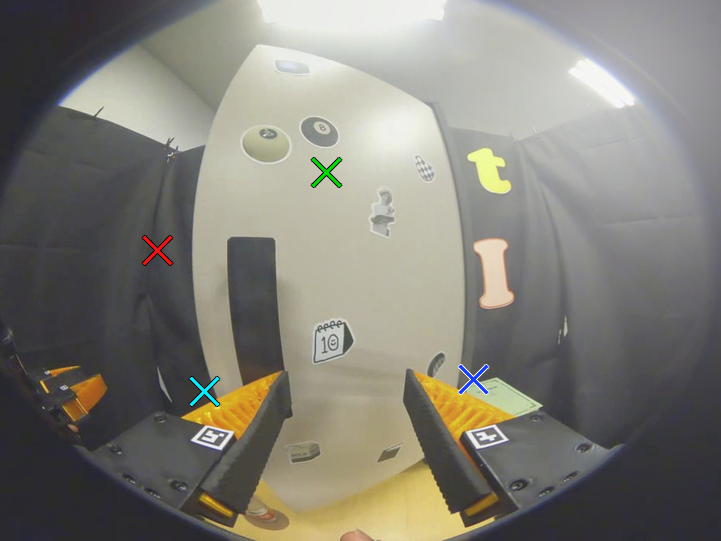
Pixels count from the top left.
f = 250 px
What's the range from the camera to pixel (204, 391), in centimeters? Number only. 55.5
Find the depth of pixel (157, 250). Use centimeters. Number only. 61.3
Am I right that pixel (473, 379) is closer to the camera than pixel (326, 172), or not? no
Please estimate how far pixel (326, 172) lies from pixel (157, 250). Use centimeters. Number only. 78.4
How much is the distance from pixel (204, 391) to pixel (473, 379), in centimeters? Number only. 100.7
